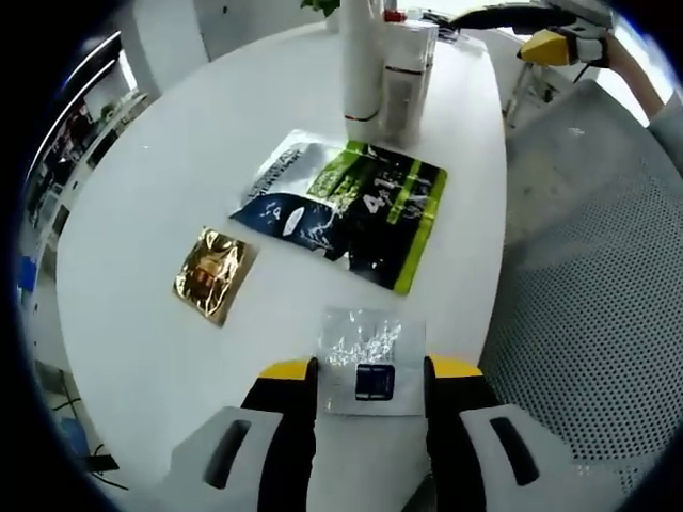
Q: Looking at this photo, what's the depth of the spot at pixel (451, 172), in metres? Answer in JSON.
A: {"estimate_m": 0.183}
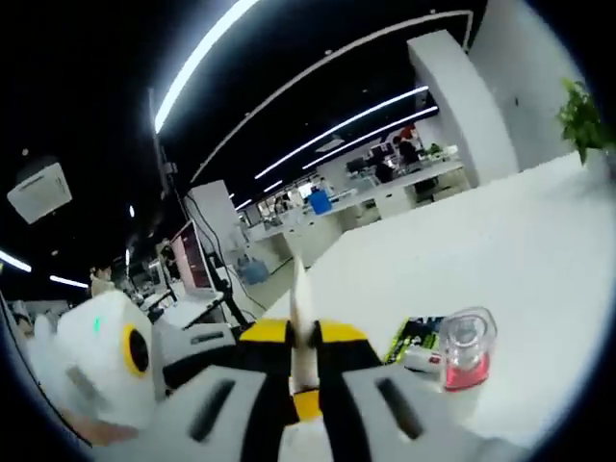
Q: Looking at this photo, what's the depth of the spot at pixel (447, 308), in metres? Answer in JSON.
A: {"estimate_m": 0.277}
